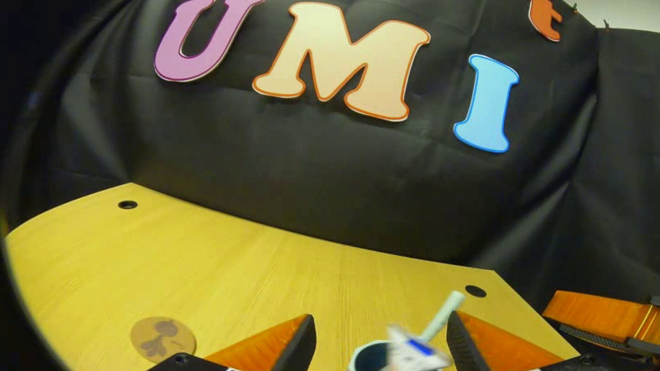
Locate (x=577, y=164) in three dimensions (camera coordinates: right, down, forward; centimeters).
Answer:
(76.3, -10.1, 54.6)

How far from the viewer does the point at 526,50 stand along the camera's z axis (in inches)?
19.58

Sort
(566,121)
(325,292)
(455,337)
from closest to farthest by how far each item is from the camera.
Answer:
(455,337)
(325,292)
(566,121)

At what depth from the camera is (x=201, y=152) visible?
0.62 meters

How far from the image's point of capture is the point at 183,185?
0.64 metres

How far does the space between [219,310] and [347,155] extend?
0.44 m

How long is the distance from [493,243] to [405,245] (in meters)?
0.27

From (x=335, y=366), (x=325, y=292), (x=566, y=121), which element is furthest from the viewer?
(x=566, y=121)

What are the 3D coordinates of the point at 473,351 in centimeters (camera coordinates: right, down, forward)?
(6.0, 8.5, 8.1)

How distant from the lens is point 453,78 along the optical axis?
539 millimetres

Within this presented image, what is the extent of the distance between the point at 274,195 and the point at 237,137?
184 mm

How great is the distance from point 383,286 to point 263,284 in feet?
0.75

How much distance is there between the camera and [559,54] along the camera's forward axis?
1.576ft

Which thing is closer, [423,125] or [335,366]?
[335,366]

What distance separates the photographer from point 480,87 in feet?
1.74

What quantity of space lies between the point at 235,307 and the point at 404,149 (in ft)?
1.64

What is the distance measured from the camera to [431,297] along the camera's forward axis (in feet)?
1.43

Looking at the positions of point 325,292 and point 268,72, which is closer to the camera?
point 325,292

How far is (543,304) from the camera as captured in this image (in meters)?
0.53

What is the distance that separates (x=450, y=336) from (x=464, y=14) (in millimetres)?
797

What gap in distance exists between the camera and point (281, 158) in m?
0.60

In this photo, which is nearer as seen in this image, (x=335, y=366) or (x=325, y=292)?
(x=335, y=366)

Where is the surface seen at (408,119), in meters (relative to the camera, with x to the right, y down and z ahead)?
(0.174, -0.177, 0.567)
